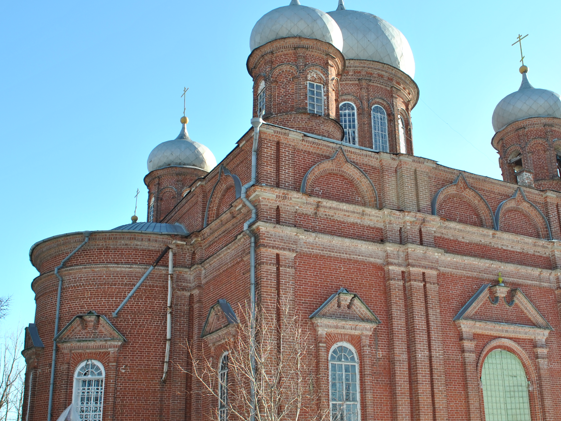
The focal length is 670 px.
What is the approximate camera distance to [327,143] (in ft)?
44.0

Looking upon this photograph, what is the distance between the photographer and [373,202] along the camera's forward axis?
13493 millimetres

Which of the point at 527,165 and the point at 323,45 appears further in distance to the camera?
the point at 527,165

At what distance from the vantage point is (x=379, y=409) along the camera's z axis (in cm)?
1196

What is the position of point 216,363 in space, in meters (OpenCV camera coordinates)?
(-1.23, 2.93, 12.94)

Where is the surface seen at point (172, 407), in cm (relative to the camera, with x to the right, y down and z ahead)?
(-216, 394, 1353)

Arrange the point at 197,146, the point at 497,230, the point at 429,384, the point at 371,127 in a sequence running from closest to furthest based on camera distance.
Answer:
the point at 429,384 < the point at 497,230 < the point at 371,127 < the point at 197,146

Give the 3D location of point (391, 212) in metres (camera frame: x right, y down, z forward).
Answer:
(2.20, 0.05, 13.22)

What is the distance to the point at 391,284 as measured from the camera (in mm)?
12840

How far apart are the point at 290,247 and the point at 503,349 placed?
5.39 meters

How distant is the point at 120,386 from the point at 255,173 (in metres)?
5.05

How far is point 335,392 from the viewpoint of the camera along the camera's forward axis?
11838 millimetres

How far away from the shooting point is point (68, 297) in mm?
14366

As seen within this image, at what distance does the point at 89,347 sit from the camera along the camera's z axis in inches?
537

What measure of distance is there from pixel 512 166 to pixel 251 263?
36.8ft

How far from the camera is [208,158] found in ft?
70.1

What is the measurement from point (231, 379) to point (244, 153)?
171 inches

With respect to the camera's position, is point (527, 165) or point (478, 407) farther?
point (527, 165)

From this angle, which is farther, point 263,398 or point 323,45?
point 323,45

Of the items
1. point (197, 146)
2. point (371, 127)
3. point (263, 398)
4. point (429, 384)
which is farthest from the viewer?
point (197, 146)

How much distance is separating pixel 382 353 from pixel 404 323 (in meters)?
0.76

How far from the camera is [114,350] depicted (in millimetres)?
13598

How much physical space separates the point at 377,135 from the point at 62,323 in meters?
8.89
